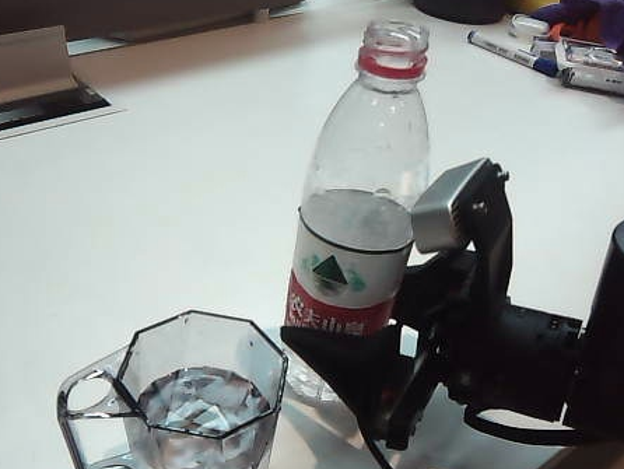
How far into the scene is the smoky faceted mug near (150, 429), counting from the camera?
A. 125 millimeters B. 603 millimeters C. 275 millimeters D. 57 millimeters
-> C. 275 millimeters
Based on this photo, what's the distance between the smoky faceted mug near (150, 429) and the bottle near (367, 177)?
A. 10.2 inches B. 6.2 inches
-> B. 6.2 inches
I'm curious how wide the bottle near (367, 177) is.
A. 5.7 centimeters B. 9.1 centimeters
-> A. 5.7 centimeters
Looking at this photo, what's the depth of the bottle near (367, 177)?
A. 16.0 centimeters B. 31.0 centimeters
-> B. 31.0 centimeters
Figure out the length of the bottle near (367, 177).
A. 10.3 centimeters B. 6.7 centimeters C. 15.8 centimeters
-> C. 15.8 centimeters
